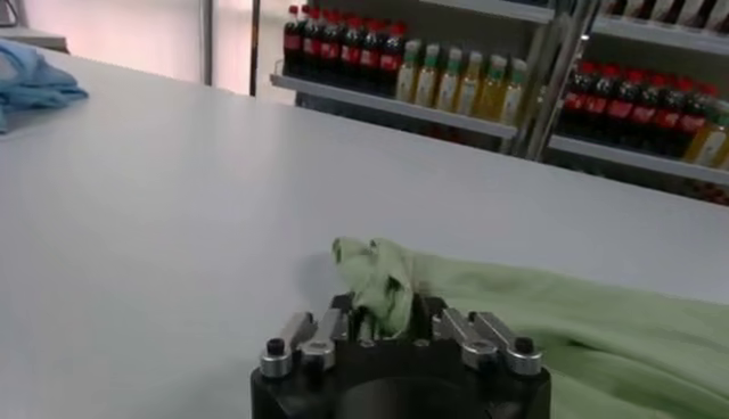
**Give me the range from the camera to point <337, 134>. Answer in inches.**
About 21.9 in.

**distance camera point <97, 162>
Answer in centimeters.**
35.4 cm from the camera.

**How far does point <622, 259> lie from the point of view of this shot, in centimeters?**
About 35.6 cm from the camera.

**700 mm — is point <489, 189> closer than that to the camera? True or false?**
true

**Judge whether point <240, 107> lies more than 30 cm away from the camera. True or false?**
true

